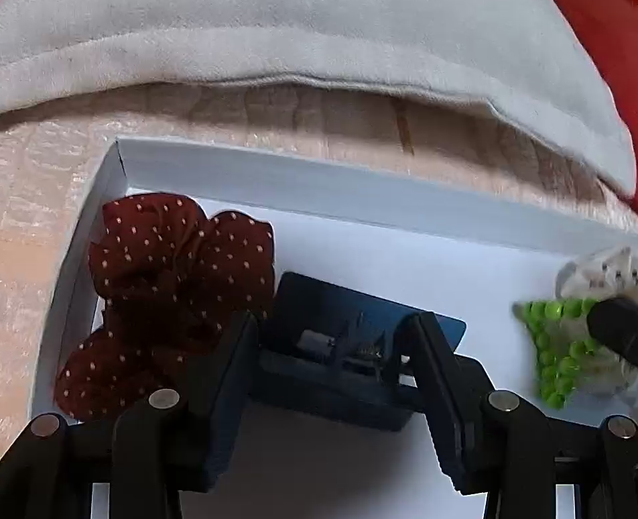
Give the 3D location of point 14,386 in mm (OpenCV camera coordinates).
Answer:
(-118, 52, 123)

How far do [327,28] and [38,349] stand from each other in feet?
0.527

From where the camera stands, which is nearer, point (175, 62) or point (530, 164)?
point (175, 62)

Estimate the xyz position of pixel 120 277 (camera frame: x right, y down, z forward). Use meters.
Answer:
(-0.064, 0.007, 0.123)

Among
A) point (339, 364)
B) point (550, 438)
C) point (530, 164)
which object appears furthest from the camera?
point (530, 164)

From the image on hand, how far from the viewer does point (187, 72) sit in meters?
0.151

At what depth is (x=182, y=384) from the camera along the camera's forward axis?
8.8 cm

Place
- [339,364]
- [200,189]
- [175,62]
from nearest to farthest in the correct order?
[339,364] → [175,62] → [200,189]

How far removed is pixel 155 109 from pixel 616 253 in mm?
274

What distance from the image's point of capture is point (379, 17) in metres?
0.151

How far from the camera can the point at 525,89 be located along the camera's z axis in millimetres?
173

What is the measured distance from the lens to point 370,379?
12.8 cm

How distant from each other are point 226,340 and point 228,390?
17 mm

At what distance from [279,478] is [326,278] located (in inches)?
3.37

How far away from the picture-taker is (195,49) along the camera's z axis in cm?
14.8

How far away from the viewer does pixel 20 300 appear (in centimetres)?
13.7

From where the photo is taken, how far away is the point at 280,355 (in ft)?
0.414

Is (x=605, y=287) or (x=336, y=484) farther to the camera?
(x=605, y=287)

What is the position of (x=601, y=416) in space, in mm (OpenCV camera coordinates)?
(158, 93, 183)

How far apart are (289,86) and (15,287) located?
17.9 cm

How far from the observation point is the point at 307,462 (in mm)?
144

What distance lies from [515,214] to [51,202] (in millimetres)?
221

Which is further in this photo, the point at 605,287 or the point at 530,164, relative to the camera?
the point at 530,164
